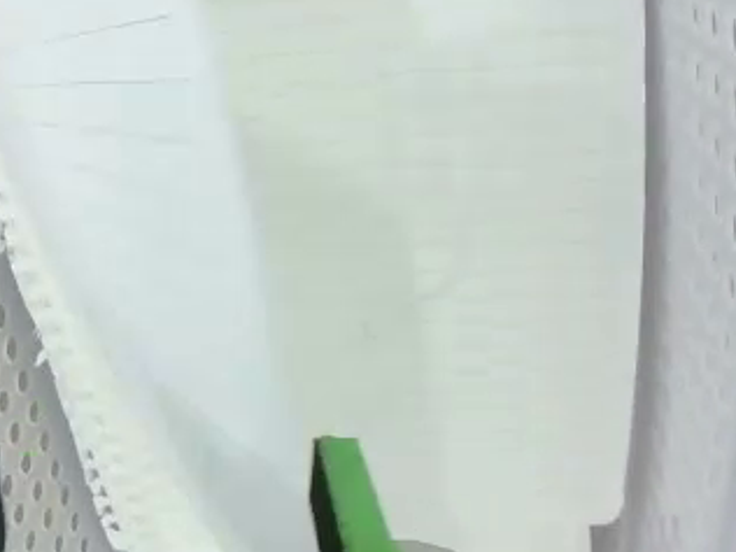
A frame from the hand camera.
Let me know whether the surface at (720, 122) is farther from the camera than 0.3 meters. Return JSON.
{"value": false}
Let me know whether the surface at (532, 429) is farther from the camera than 0.1 meters. Return JSON.
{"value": true}
Let me know whether the surface at (671, 40) is farther from the camera than 0.12 meters. Return JSON.
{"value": true}
